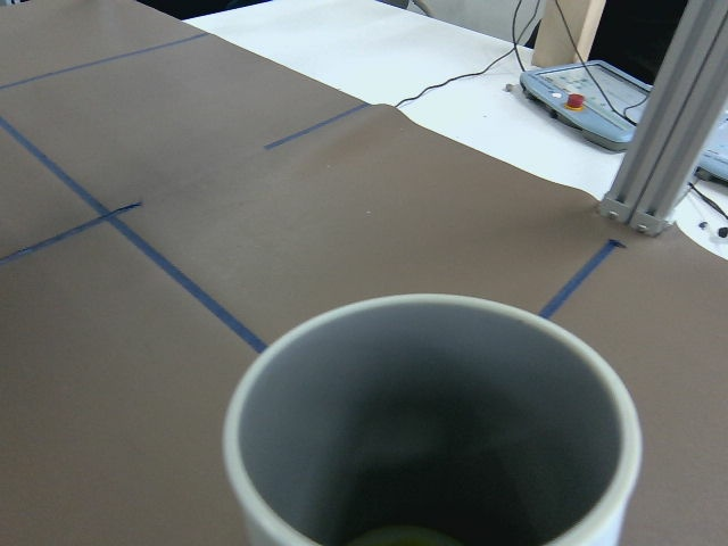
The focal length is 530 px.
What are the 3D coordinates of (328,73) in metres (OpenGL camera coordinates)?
(-0.077, 0.410, -1.089)

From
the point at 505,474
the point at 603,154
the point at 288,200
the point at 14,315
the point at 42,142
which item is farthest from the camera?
the point at 603,154

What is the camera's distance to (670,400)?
403 millimetres

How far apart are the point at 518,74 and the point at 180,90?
0.712m

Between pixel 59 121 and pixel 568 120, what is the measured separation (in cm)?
81.3

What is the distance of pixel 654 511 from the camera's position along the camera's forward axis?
13.31 inches

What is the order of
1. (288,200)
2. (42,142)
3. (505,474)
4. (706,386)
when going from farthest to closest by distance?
(42,142), (288,200), (706,386), (505,474)

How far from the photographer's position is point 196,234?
1.741ft

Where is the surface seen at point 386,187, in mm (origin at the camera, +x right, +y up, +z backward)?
(24, 97, -608)

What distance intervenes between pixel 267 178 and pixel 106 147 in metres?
0.215

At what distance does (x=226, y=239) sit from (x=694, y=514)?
1.451 feet

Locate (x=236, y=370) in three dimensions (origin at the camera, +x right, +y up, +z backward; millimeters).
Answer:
(-101, -77, -409)

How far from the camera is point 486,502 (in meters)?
0.190

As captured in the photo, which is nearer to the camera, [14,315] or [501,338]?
[501,338]

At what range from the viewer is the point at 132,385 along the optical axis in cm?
39.5

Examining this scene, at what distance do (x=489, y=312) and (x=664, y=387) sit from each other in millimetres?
331

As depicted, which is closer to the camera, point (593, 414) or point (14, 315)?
point (593, 414)

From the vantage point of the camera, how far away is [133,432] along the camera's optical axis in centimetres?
36.6

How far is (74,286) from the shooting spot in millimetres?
471

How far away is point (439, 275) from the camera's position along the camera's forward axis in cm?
49.8

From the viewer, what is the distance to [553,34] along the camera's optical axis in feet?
3.660

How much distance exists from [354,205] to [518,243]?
7.04 inches

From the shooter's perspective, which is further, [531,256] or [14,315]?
[531,256]
